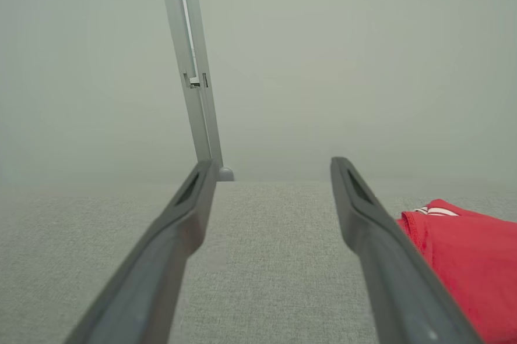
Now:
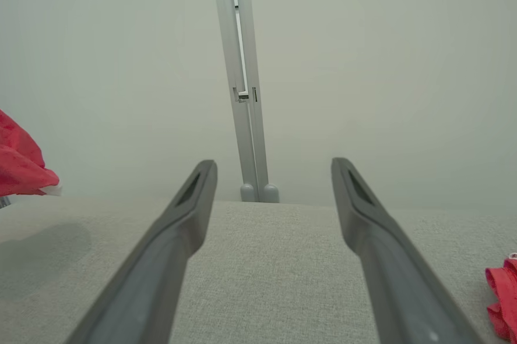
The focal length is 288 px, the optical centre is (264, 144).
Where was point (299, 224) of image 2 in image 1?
[242, 197]
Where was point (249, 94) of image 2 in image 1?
[200, 80]
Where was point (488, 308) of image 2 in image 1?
hidden
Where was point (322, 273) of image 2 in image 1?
[256, 235]
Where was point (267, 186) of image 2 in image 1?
[222, 169]
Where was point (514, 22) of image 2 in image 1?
[435, 12]
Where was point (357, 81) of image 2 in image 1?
[300, 66]
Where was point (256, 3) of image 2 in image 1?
out of view
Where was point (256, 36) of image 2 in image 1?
[203, 23]
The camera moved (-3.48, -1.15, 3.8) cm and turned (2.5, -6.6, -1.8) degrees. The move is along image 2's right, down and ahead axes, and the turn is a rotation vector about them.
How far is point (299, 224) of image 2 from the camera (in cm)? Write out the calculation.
In image 1: (242, 197)
Lens distortion: small
Without the rotation = (242, 197) rotated by (-2.5, 6.6, 1.8) degrees = (273, 210)
Shift in x = 273 - 299 = -26 px
Pixels from centre = 273 - 264 = 9 px
Depth = (focal length × move right - pixels from centre × move ahead) / shift = (288 × (-3.48) - 9 × 3.8) / (-26) = (-1002.24 - 34.2) / (-26) = -1036.44 / (-26) = 39.9 cm
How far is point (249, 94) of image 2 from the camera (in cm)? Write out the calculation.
In image 1: (200, 80)
Lens distortion: small
Without the rotation = (200, 80) rotated by (-2.5, 6.6, 1.8) degrees = (236, 93)
Shift in x = 236 - 249 = -13 px
Pixels from centre = 236 - 264 = -28 px
Depth = (focal length × move right - pixels from centre × move ahead) / shift = (288 × (-3.48) - (-28) × 3.8) / (-13) = (-1002.24 - (-106.4)) / (-13) = -895.84 / (-13) = 68.9 cm
